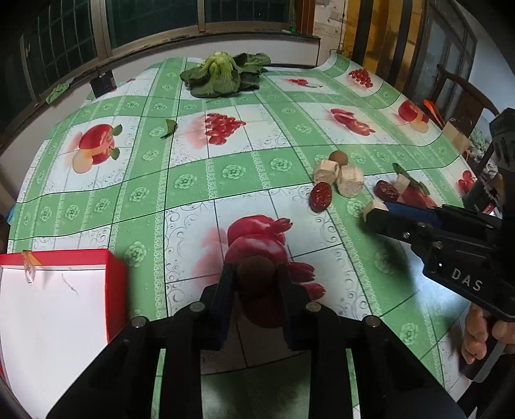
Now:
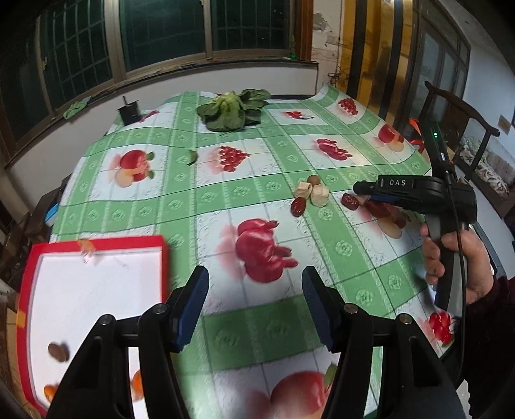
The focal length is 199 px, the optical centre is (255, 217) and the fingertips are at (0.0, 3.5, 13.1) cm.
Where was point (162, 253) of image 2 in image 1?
[106, 274]
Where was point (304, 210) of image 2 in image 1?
[330, 202]
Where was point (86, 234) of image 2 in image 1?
[37, 239]
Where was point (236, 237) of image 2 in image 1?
[226, 247]
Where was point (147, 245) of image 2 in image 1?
[91, 262]
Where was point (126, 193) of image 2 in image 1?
[83, 180]
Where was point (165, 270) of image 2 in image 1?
[117, 301]
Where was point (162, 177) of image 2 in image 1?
[128, 156]
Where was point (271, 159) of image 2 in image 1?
[275, 128]
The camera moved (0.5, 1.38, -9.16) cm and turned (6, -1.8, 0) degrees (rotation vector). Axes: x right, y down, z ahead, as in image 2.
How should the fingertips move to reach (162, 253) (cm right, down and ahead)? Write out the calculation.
Same point in image 1: (106, 274)
Lens distortion: too large to triangulate
Depth ≈ 18.3 cm
Right of the camera ≈ -9.4 cm
Down from the camera ≈ 3.5 cm
From the fingertips = (right, down, depth) - fingertips = (-9.4, 3.5, 18.3) - (0.0, 3.5, 13.1) = (-9.4, 0.0, 5.2) cm
Between the fingers? no
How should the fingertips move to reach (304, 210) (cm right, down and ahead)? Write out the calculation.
Same point in image 1: (330, 202)
Lens distortion: small
Without the rotation = (330, 202) rotated by (-6, 1.8, 0) degrees = (337, 223)
Disparity in x = 337 - 304 = 33 px
Pixels from centre = 337 - 255 = 82 px
Depth = (focal length * move right - pixels from centre * move ahead) / disparity = (199 * 0.5 - 82 * (-9.16)) / 33 = (99.5 - (-751.12)) / 33 = 850.62 / 33 = 25.8 cm
Right of the camera ≈ 6.5 cm
Down from the camera ≈ -1.1 cm
From the fingertips = (right, down, depth) - fingertips = (6.5, -1.1, 25.8) - (0.0, 3.5, 13.1) = (6.5, -4.6, 12.7) cm
Between the fingers? no
